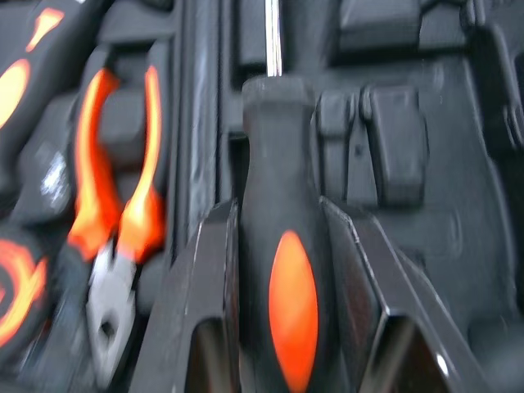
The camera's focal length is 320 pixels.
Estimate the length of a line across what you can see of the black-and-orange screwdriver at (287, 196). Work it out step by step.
Real span ≈ 2.0 cm
Endpoints: (243, 199), (318, 194)
Span in the image = √((318 - 243)² + (199 - 194)²) = 75 px
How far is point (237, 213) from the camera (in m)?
0.090
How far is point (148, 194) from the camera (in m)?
0.117
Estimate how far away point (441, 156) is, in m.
0.123
